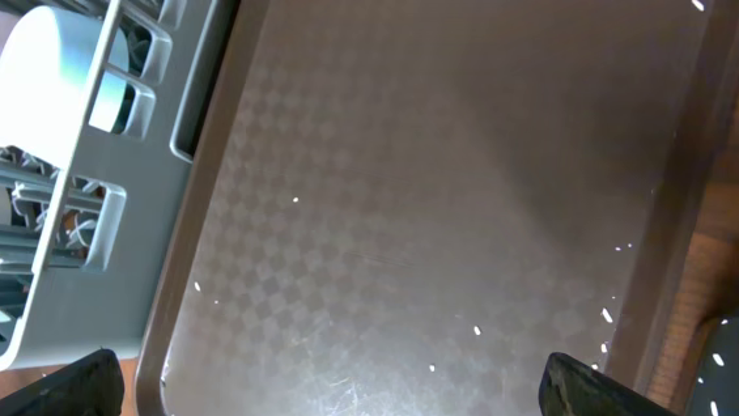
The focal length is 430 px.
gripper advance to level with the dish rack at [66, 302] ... 15.7 centimetres
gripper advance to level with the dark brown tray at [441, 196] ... 16.5 centimetres
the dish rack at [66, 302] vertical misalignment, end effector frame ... down: 8.3 centimetres
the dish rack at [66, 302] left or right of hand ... left
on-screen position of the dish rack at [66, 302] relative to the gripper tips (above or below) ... above
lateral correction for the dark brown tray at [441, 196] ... right
